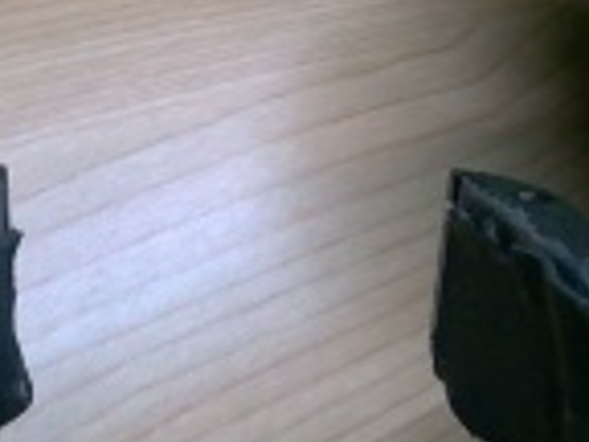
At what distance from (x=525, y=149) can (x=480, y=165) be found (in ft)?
0.050

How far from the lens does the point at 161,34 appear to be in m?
0.179

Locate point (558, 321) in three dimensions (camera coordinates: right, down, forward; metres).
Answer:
(0.023, 0.009, 0.084)

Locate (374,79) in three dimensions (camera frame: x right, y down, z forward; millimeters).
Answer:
(17, -31, 201)

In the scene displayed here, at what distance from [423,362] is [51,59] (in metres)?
0.092

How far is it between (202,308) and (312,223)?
0.103ft

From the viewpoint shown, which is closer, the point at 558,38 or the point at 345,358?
the point at 345,358

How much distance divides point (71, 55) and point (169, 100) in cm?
2.1

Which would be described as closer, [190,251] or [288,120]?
[190,251]

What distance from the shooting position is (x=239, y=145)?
177mm

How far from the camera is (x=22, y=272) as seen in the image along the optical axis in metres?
0.145

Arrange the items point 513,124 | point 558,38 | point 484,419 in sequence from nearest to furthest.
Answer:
point 484,419, point 513,124, point 558,38

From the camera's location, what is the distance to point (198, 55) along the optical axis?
0.181 metres

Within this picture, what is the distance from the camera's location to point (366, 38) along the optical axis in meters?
0.205

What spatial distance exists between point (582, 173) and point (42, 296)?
0.133m

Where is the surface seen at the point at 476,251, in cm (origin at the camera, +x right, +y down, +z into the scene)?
(1.8, 0.3, 9.7)

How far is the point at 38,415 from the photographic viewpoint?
0.137 meters

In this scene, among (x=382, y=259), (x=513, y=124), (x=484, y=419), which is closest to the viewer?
(x=484, y=419)

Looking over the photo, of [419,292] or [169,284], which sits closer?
[169,284]

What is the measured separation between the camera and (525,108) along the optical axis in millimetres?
220

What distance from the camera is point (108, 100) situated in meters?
0.167

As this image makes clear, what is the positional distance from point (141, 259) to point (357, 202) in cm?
5.0

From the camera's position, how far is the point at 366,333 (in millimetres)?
173
